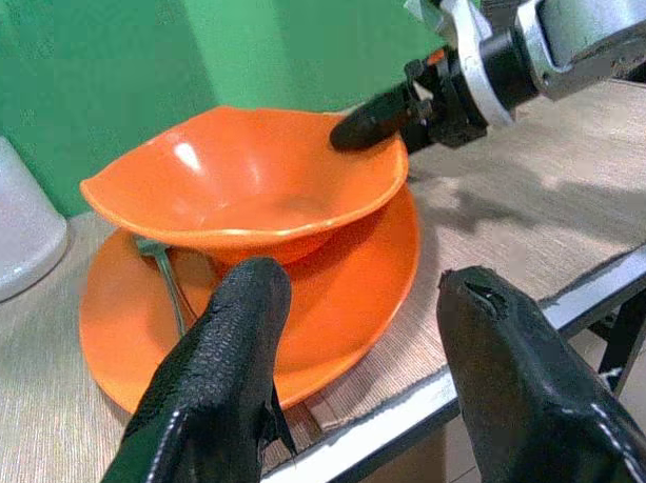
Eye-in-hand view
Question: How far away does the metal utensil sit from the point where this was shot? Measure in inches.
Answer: About 11.0 in from the camera.

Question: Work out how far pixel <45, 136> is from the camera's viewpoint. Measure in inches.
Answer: 14.5 in or so.

